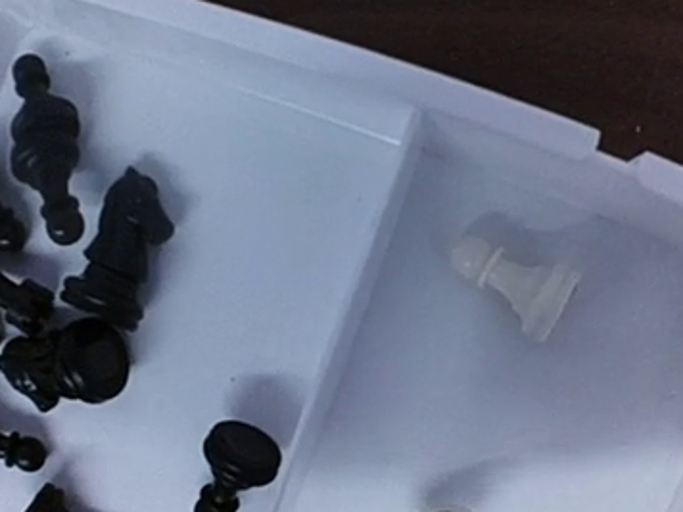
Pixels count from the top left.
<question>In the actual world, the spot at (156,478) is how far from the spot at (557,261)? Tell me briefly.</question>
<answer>About 97 mm, straight-line.</answer>
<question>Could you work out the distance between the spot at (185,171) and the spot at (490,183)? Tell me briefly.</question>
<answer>Just about 63 mm.</answer>
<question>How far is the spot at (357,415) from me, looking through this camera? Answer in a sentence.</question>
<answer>It's 130 mm away.</answer>
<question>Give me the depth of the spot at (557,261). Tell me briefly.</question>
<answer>Estimated at 126 mm.</answer>
